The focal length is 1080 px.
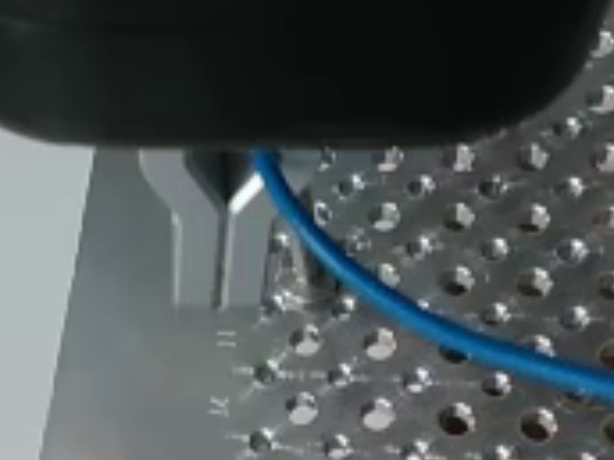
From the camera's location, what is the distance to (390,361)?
30.3 centimetres

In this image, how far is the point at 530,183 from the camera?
12.76 inches

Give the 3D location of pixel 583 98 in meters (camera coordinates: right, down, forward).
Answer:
(0.080, -0.039, 0.336)

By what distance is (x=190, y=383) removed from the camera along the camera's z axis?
305 millimetres

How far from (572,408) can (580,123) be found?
0.285 ft

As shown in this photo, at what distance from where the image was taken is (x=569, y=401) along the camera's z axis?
295 millimetres

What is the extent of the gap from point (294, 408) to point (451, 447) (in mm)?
43

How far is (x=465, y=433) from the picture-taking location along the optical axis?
293 millimetres

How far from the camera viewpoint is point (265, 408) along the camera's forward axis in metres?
0.300

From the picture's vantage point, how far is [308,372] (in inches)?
11.97

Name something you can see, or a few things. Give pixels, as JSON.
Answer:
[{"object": "cable", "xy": [476, 347]}]

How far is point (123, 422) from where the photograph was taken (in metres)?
0.301

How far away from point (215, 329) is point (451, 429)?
0.070 meters

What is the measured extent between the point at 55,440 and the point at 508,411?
0.404 ft

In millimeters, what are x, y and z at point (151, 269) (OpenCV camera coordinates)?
(-46, 12, 321)
